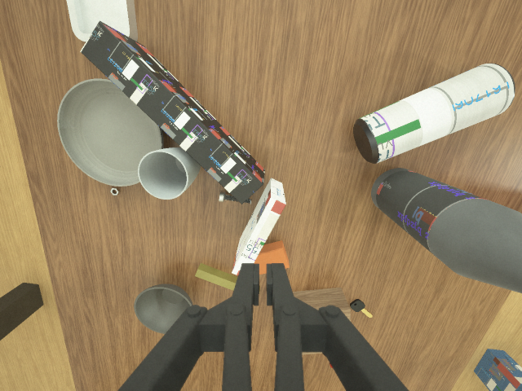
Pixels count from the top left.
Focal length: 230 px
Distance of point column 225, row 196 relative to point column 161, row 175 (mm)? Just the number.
81

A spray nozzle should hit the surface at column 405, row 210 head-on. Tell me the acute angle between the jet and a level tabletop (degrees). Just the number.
0

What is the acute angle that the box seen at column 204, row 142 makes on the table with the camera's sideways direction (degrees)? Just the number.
46

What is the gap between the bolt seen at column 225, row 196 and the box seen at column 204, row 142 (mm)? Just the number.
14

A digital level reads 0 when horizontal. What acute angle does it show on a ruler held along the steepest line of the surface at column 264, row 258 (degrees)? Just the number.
1

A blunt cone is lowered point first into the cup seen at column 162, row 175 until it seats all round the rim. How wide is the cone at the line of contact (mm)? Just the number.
46

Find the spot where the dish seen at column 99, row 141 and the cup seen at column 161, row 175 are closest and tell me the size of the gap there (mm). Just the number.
9

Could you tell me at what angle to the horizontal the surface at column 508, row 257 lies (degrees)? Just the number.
66

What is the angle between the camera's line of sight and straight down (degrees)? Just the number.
19

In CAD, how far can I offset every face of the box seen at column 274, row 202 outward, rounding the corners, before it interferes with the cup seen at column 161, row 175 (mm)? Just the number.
79

